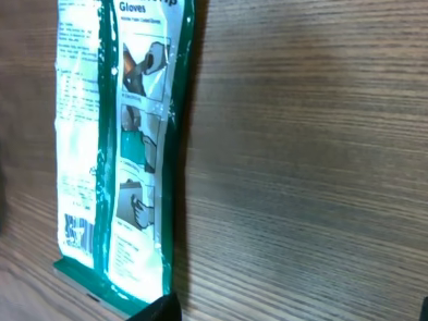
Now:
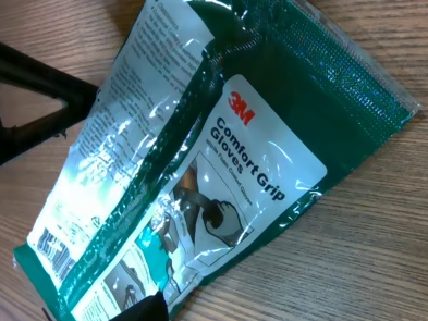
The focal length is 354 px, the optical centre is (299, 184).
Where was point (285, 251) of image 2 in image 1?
[320, 246]
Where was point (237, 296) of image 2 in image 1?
[271, 284]
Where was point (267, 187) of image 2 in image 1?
moved
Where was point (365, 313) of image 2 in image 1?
[392, 304]
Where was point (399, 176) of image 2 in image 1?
out of view
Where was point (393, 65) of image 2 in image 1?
out of view
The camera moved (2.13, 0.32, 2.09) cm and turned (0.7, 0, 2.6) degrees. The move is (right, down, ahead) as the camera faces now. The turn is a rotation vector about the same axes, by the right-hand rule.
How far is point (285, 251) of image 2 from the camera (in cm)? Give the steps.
Same point in image 1: (320, 246)
Lens distortion: small
Without the rotation = (320, 246) rotated by (-0.7, 0, -2.6) degrees = (323, 249)
Disparity in x = 323 − 285 = 38 px
Pixels from centre = 323 − 299 = 24 px
Depth = (focal length × move right − pixels from centre × move ahead) / disparity = (354 × 2.13 − 24 × 2.09) / 38 = (754.02 − 50.16) / 38 = 703.86 / 38 = 18.5 cm
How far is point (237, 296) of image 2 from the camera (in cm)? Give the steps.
Same point in image 1: (271, 284)
Lens distortion: small
Without the rotation = (271, 284) rotated by (-0.7, 0, -2.6) degrees = (276, 290)
Disparity in x = 276 − 237 = 39 px
Pixels from centre = 276 − 299 = -23 px
Depth = (focal length × move right − pixels from centre × move ahead) / disparity = (354 × 2.13 − (-23) × 2.09) / 39 = (754.02 − (-48.07)) / 39 = 802.09 / 39 = 20.6 cm
